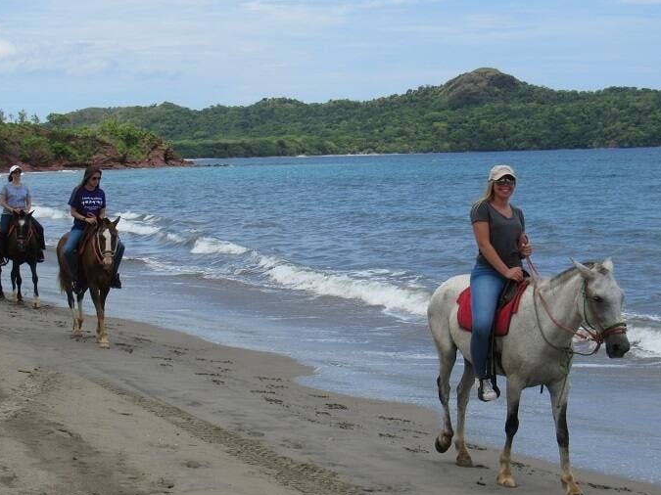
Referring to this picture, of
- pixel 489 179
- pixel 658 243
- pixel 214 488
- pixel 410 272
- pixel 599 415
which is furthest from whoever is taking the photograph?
pixel 658 243

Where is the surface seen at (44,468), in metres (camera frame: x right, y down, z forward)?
(-1.94, 1.50, 6.67)

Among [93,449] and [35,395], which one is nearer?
[93,449]

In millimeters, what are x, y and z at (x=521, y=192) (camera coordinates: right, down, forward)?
(13486, -3909, 69379)

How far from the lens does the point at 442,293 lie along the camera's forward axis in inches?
350

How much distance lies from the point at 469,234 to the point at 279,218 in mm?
13229

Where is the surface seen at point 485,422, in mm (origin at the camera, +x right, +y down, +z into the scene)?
(1606, 1814, 10230)

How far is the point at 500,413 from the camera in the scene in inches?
418

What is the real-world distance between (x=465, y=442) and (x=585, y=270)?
246 cm

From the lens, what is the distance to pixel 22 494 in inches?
238

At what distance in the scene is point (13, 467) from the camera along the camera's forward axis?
6.58 metres

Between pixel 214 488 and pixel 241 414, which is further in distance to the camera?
pixel 241 414

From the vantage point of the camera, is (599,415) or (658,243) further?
(658,243)

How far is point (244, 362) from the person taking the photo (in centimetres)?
1311

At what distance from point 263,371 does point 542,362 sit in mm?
5498

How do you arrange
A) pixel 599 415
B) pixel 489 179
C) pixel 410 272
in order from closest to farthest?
1. pixel 489 179
2. pixel 599 415
3. pixel 410 272

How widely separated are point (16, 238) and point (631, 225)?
25.4m

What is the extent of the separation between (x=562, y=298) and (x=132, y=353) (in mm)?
7034

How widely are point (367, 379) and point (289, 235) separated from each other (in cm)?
2319

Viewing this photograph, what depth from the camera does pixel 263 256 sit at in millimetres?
27149

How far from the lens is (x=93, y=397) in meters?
9.43

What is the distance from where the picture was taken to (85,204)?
45.9ft

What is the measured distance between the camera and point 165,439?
798 centimetres
